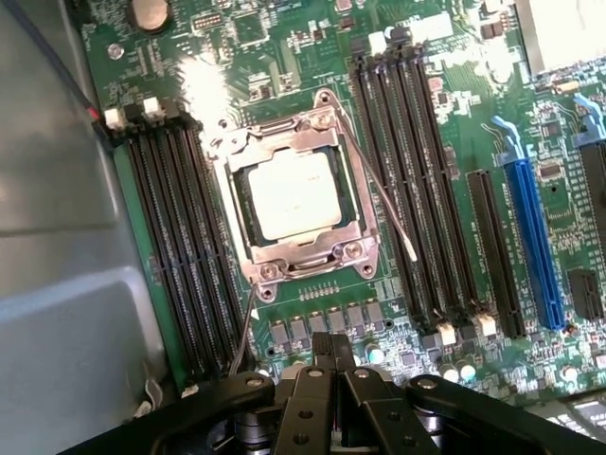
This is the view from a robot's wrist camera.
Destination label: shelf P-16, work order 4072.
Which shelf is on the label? Shelf P-16
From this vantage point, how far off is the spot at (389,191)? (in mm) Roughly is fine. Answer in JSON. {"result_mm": 195}
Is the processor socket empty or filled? The socket is filled.
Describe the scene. A green circuit board fills most of the view, with a square silver processor in a metal frame and banks of long dark slots on both sides of it. A black gripper reaches in from the bottom edge, and a grey surface is visible on the left.
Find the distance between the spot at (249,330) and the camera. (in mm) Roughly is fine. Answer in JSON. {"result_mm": 204}
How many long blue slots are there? Just one
